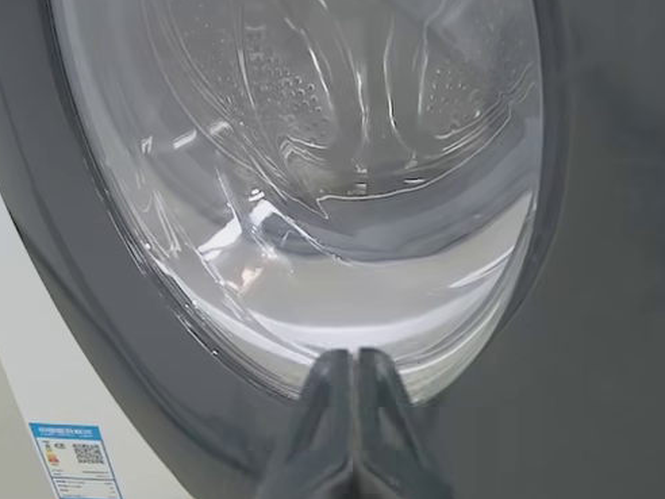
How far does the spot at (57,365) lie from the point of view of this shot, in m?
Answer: About 0.541 meters
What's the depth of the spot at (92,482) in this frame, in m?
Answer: About 0.614 meters
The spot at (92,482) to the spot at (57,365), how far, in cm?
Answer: About 14.1 centimeters
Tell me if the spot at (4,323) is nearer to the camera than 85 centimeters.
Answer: Yep
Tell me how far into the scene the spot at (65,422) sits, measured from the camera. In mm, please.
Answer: About 575 millimeters
